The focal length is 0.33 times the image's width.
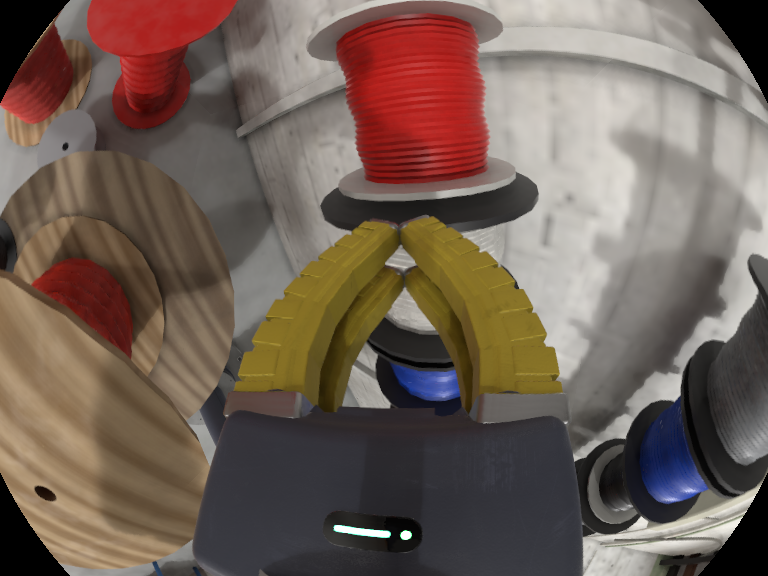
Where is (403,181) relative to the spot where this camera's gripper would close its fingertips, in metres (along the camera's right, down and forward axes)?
(0.007, -0.077, 0.072)

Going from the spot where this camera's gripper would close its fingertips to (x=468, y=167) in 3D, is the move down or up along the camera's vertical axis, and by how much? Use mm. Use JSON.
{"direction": "up", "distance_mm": 91}

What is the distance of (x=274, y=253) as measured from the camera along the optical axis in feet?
3.90

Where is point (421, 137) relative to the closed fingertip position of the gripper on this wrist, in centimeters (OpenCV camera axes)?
(2.0, -10.4, 3.9)

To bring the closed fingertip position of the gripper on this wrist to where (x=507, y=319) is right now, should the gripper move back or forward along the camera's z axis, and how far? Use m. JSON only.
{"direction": "back", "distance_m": 0.073}

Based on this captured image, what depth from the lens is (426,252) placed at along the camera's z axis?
10.7cm

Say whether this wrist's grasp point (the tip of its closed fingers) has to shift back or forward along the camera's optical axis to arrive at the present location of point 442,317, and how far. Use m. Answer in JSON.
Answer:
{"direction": "back", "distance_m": 0.028}

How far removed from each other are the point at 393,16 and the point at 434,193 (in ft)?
0.52

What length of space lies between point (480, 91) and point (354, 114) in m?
0.12

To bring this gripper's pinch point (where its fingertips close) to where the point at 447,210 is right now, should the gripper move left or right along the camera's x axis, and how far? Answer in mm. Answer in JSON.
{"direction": "right", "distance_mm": 41}

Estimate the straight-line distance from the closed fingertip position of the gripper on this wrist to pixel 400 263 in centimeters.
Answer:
11.0

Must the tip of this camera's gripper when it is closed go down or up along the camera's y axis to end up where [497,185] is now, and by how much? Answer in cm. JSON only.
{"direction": "up", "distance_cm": 6.8}

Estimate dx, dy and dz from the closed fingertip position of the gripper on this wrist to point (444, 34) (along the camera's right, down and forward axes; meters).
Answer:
(0.038, -0.182, -0.017)

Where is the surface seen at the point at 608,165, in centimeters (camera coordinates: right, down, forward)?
(33.4, -18.3, 24.7)

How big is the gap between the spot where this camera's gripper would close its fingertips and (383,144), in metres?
0.12

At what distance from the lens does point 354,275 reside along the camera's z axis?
0.10m

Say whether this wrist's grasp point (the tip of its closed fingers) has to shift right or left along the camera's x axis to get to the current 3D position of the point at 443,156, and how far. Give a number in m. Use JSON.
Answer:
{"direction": "right", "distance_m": 0.040}

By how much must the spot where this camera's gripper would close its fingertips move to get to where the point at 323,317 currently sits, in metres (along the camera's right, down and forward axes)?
(-0.031, 0.029, -0.058)

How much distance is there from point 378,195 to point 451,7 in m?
0.17

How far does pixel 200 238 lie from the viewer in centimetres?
45.4
